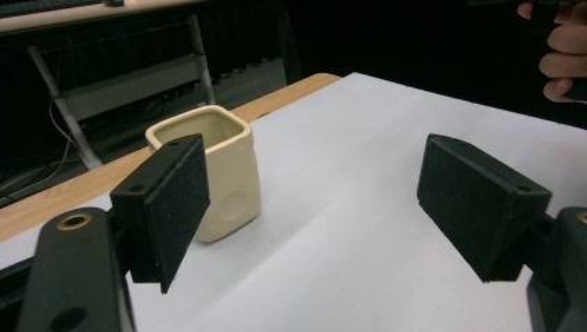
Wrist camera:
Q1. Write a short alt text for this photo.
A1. A robot gripper's open jaws reach over a paper-covered table with a cream cup on it.

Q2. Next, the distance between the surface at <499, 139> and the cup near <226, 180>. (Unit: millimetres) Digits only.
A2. 396

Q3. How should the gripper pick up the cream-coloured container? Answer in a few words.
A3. Grip opposite sides gently, keeping it upright

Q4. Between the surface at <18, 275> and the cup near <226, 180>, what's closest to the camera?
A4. surface at <18, 275>

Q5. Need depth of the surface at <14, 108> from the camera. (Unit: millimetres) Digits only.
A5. 1319

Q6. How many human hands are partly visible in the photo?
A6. There is one human hand partly in view.

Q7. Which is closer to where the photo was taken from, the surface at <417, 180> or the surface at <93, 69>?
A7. surface at <417, 180>

